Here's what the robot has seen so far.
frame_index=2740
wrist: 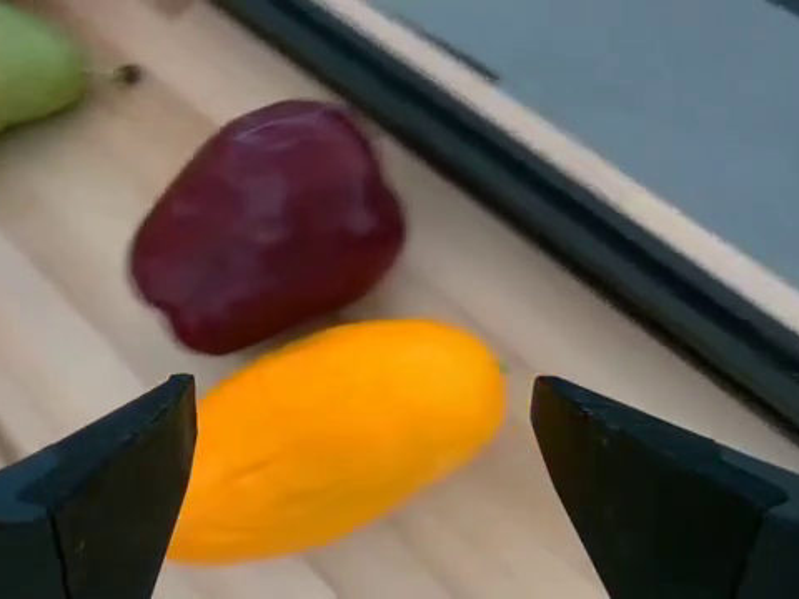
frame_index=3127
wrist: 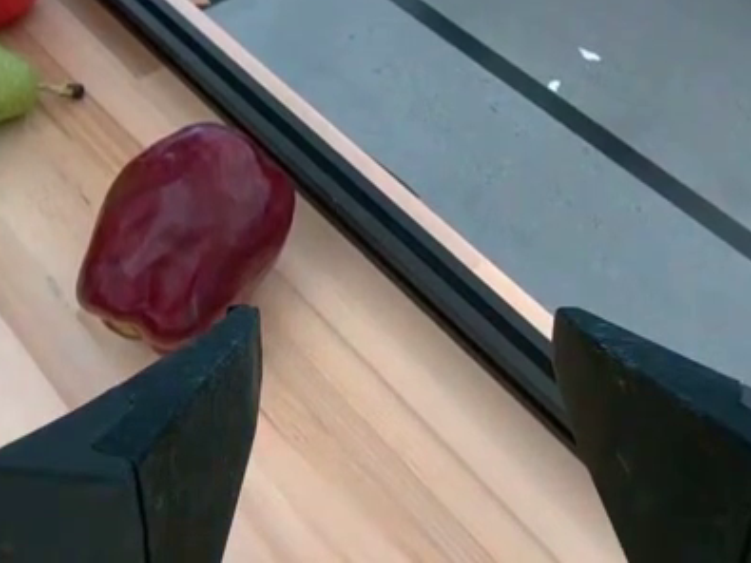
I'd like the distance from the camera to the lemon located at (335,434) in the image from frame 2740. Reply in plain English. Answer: The depth at the lemon located at (335,434) in the image from frame 2740 is 13.3 centimeters.
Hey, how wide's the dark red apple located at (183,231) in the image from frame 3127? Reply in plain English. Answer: The estimated width of the dark red apple located at (183,231) in the image from frame 3127 is 6.3 centimeters.
